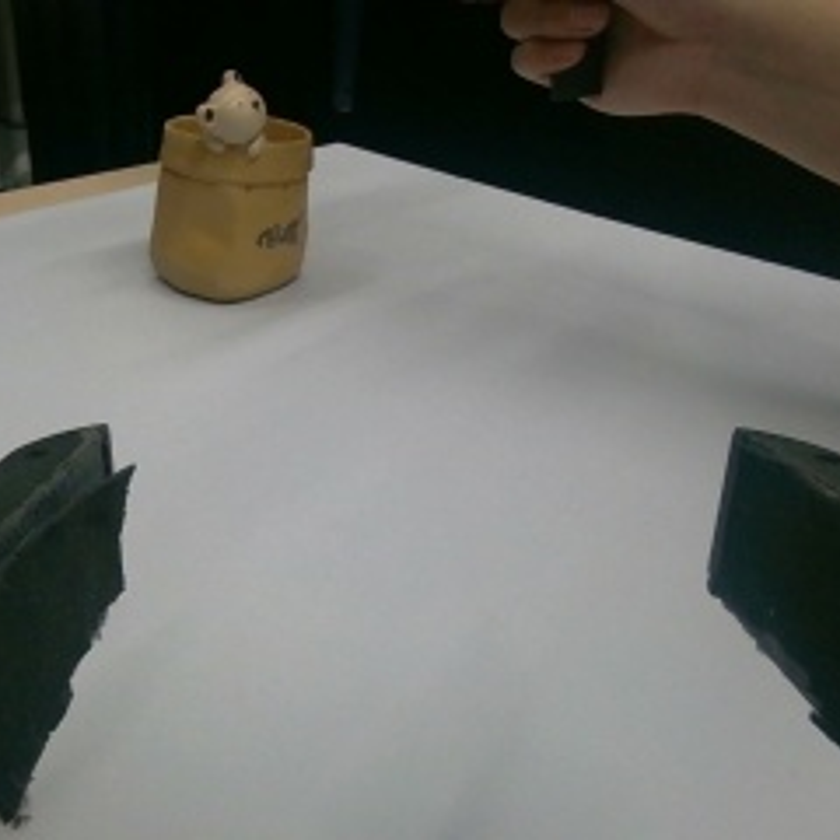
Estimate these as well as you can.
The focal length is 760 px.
Any idea how wide the holder is?
(A) 12mm
(B) 40mm
(C) 72mm
(D) 22mm

(C) 72mm

Length of the holder?
(A) 48mm
(B) 102mm
(C) 70mm
(D) 33mm

(B) 102mm

